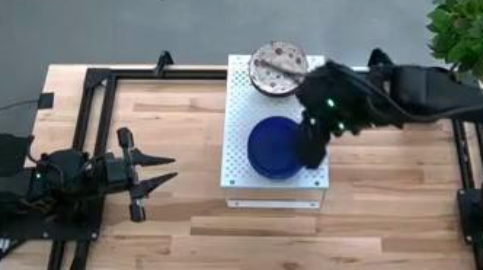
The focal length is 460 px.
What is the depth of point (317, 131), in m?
0.739
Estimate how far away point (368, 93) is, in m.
0.631
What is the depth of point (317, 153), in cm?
72.9
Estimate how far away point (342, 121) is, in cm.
70.5
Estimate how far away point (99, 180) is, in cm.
86.2
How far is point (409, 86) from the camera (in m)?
0.616
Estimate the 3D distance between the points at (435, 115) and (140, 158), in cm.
53.9
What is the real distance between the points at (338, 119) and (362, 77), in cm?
10.1
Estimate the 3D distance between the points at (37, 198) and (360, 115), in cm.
59.7
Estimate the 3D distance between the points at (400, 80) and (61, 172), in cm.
57.0
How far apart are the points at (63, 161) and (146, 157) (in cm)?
15.2
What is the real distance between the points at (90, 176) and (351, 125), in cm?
49.3
